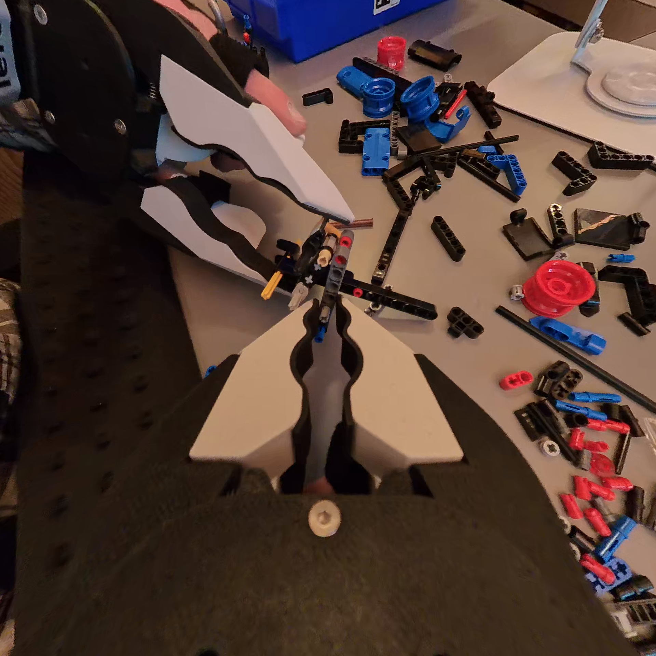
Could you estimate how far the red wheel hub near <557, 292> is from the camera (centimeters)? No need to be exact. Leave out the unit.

17

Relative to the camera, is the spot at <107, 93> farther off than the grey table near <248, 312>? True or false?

False.

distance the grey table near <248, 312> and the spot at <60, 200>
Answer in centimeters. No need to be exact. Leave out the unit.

20

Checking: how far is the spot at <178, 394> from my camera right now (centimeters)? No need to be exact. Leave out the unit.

16

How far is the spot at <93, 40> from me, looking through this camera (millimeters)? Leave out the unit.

114

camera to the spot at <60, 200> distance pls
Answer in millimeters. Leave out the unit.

231

